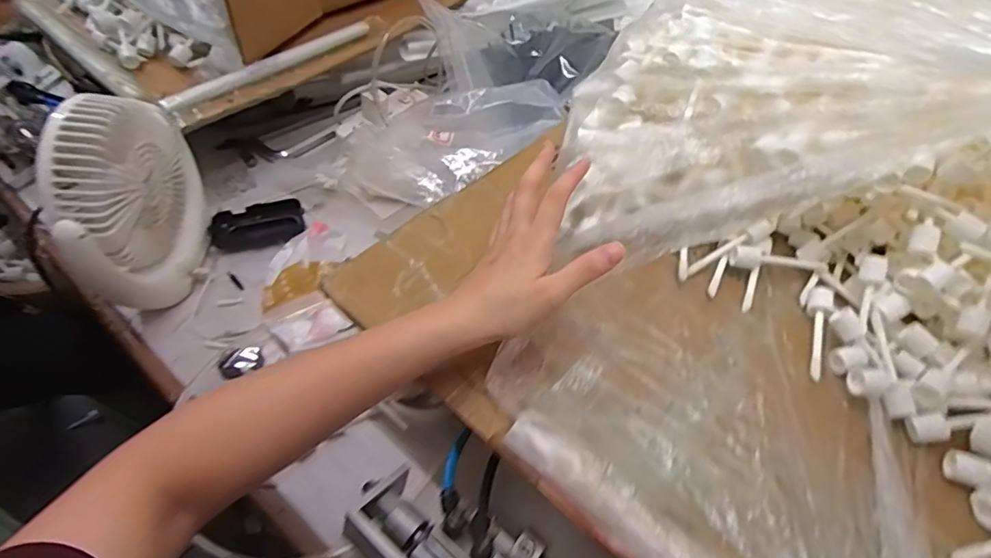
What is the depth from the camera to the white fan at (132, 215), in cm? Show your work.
Opposite edges: (121, 96), (123, 305)
Real size across the view ≈ 21.7 cm
Size in pixels = √((123 − 121)² + (305 − 96)²) = 209 px
Focal length ≈ 540 px
Depth = focal length × real size / size in pixels = 540 × 21.7 / 209 = 56.1 cm
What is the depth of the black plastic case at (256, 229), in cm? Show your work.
Opposite edges: (209, 233), (304, 211)
Real size across the view ≈ 12.2 cm
Size in pixels = √((304 − 209)² + (233 − 211)²) = 98 px
Depth = focal length × real size / size in pixels = 540 × 12.2 / 98 = 67.2 cm
